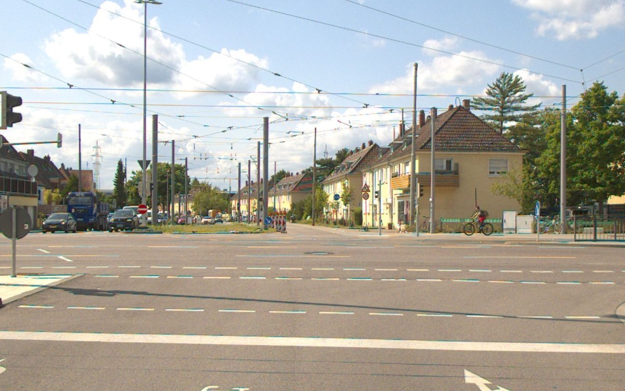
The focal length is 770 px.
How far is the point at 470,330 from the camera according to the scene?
9590mm

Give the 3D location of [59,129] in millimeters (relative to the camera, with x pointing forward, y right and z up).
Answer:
(49305, -15986, 3964)

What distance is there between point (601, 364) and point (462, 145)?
5682cm

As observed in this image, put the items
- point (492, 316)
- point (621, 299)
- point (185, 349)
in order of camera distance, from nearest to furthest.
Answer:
point (185, 349) < point (492, 316) < point (621, 299)

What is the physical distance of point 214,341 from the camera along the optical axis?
8.45 m

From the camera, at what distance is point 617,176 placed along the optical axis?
49.6 m

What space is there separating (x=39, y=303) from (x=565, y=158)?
42.1m

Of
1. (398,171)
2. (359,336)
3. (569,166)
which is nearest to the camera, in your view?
(359,336)

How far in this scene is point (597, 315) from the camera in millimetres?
10904

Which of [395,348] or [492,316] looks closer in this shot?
[395,348]

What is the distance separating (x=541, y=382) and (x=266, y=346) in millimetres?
2901

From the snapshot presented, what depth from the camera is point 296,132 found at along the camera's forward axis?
43.8 m

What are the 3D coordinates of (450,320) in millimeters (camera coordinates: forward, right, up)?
(10357, 1868, -1611)

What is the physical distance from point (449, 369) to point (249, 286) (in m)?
6.81

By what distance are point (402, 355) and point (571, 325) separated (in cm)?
324

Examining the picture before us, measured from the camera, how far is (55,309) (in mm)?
10680

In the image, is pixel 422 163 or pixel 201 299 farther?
pixel 422 163

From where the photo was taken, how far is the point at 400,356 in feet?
26.1

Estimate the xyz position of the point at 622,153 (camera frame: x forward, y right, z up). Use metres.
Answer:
(48.84, 19.89, 2.61)

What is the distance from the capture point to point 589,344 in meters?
8.82

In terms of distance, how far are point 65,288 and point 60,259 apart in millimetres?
6204

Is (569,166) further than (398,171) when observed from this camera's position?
No

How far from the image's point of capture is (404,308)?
11431 mm
